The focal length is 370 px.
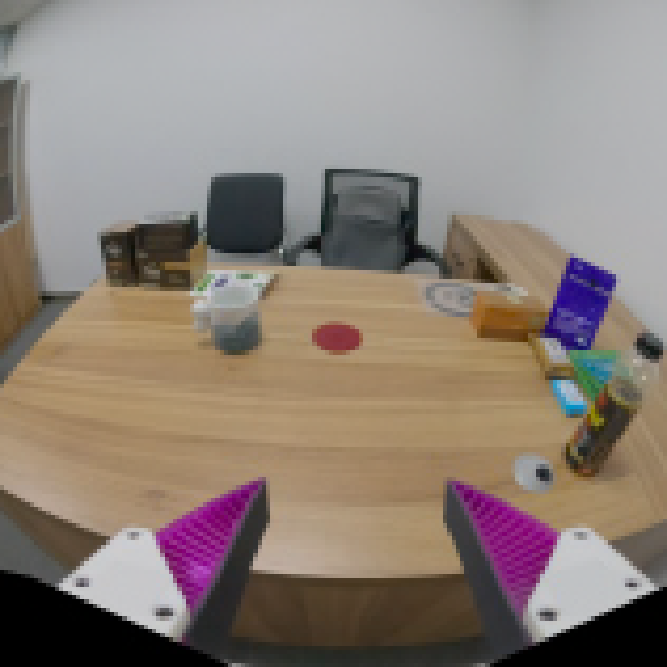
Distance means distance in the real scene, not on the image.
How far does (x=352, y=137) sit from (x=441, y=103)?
19.85 inches

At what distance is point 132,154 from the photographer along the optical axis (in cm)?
173.7

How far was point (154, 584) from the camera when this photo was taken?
0.066 meters

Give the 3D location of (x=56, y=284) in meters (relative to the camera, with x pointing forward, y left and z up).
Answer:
(2.185, 2.122, 0.391)

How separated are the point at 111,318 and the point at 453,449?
2.358ft

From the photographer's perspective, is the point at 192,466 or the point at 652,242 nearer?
the point at 192,466

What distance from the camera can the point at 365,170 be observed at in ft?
5.013

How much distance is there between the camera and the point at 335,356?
2.088 feet

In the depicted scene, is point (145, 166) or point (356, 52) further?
point (145, 166)

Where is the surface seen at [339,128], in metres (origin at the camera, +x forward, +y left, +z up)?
(1.693, -0.015, 1.056)

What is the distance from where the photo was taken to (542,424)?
0.513 m

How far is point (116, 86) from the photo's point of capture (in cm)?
148.2

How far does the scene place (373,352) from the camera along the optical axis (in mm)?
653

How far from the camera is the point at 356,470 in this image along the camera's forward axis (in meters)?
0.443

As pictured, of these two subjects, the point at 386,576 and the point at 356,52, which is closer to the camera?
the point at 386,576

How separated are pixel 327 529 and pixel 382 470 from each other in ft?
0.363

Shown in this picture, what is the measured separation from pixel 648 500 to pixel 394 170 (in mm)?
1832

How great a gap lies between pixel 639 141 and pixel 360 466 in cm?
135.7

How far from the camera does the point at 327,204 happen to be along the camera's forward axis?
5.027 ft

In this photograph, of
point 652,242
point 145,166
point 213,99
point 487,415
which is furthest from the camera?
point 145,166

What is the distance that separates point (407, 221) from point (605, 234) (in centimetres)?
83.1

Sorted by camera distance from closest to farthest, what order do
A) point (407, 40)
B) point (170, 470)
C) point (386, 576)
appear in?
point (386, 576)
point (170, 470)
point (407, 40)

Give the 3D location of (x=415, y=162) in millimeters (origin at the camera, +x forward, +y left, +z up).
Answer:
(1772, -419, 910)
